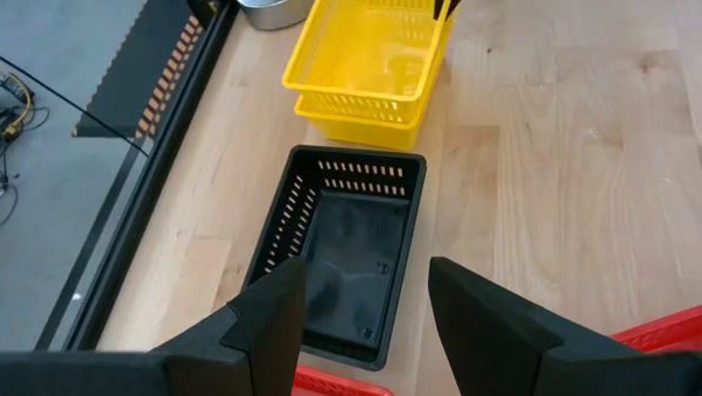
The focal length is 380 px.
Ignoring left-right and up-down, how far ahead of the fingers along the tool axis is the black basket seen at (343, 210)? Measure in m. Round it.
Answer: That'd be 0.23m.
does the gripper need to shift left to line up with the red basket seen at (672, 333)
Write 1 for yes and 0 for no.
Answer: 0
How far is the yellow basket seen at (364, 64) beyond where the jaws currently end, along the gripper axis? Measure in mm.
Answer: 341mm in the pointing direction.
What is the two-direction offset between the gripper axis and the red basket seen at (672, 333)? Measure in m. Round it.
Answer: The gripper should go 0.21m to the right and 0.10m down.
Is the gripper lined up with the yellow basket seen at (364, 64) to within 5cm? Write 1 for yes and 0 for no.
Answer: 0
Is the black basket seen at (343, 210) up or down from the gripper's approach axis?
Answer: It's down.
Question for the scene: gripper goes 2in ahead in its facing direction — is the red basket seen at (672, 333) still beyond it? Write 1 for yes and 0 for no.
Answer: 1
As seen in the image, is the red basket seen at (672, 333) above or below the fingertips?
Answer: In the image, the red basket seen at (672, 333) is below the fingertips.
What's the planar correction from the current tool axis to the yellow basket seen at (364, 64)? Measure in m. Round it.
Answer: You'd move 0.02m to the right and 0.07m up.
